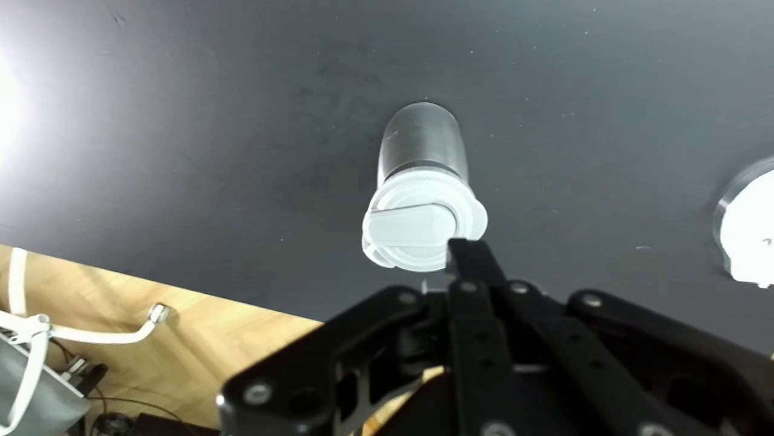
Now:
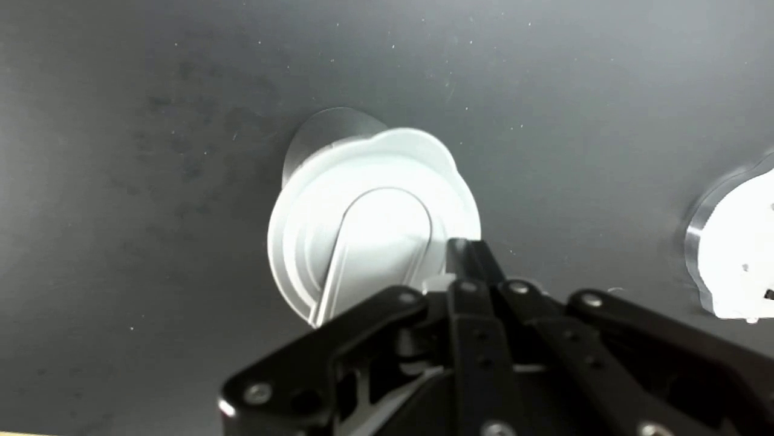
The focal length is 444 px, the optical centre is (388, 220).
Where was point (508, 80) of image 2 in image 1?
[564, 77]
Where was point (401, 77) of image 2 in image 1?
[476, 75]
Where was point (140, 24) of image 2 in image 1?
[296, 39]
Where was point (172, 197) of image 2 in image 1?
[310, 156]
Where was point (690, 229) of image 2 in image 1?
[721, 202]
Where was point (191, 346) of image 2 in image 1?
[318, 255]
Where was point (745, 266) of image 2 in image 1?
[767, 240]
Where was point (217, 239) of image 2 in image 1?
[338, 186]
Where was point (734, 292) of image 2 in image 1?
[754, 260]
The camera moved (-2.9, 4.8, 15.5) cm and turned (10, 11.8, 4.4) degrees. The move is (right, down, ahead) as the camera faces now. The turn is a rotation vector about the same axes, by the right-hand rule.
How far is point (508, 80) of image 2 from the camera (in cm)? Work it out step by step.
In image 1: (564, 77)
Lens distortion: small
With the camera's turn undone = (564, 77) rotated by (-10, -11.8, -4.4) degrees = (453, 156)
Shift in y = 156 - 80 = 76 px
Pixels from centre = 156 - 220 = -64 px
Depth = (focal length * move down - pixels from centre * move ahead) / shift = (444 * 4.8 - (-64) * 15.5) / 76 = (2131.2 - (-992)) / 76 = 3123.2 / 76 = 41.1 cm
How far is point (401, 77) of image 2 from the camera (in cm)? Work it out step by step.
In image 1: (476, 75)
Lens distortion: small
With the camera's turn undone = (476, 75) rotated by (-10, -11.8, -4.4) degrees = (374, 156)
Shift in y = 156 - 77 = 79 px
Pixels from centre = 156 - 220 = -64 px
Depth = (focal length * move down - pixels from centre * move ahead) / shift = (444 * 4.8 - (-64) * 15.5) / 79 = (2131.2 - (-992)) / 79 = 3123.2 / 79 = 39.5 cm
